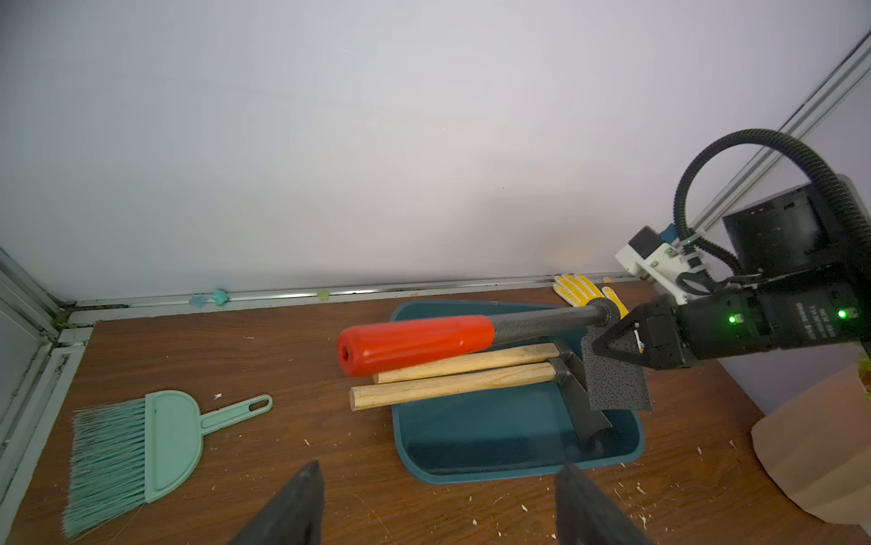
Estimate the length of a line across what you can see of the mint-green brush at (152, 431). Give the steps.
True size ≈ 11.6 cm
Opposite edges: (138, 399), (177, 487)
Apparent size = √((177 - 138)² + (487 - 399)²) = 96 px
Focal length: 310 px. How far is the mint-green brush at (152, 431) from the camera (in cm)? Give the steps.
Distance = focal length · true size / apparent size = 310 · 11.6 / 96 = 37.5 cm
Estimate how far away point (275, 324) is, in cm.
48.1
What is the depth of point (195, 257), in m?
0.43
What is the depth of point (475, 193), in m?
0.49
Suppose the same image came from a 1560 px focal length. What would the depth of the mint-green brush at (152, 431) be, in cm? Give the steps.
Distance = focal length · true size / apparent size = 1560 · 11.6 / 96 = 188.5 cm
